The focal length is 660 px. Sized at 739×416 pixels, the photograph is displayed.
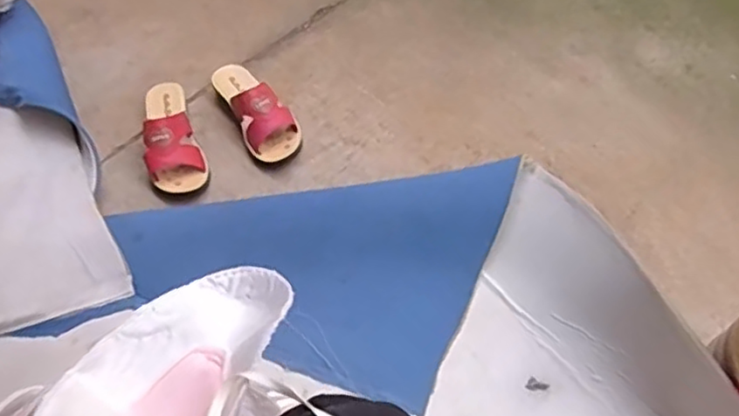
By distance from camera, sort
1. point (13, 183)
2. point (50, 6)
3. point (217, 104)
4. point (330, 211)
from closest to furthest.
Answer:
point (330, 211)
point (13, 183)
point (217, 104)
point (50, 6)

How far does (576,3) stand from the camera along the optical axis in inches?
50.55

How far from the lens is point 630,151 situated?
3.559 ft

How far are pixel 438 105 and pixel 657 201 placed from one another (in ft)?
1.260

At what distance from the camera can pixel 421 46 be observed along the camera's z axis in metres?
1.227

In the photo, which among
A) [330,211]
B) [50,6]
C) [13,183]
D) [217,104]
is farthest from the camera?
[50,6]

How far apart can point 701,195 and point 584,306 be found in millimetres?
316

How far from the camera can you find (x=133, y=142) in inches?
42.41

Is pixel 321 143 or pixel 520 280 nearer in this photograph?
pixel 520 280

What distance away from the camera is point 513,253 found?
2.984 feet

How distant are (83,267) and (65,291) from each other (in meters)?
0.038

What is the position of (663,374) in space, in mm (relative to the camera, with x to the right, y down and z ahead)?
(353, 200, 795)

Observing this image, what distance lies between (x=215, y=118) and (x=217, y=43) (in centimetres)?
19.5

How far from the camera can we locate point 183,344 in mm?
533

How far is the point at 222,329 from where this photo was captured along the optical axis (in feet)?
1.774

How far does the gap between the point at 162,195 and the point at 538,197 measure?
561 millimetres

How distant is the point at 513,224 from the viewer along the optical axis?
3.007ft

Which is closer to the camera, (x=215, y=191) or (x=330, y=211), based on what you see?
(x=330, y=211)

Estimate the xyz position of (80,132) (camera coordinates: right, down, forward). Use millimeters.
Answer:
(-448, -117, 1027)

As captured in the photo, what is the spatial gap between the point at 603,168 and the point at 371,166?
37.1 cm

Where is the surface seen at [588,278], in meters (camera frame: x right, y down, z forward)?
(0.287, 0.092, 0.869)

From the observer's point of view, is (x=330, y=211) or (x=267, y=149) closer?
(x=330, y=211)

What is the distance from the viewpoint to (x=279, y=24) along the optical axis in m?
1.245
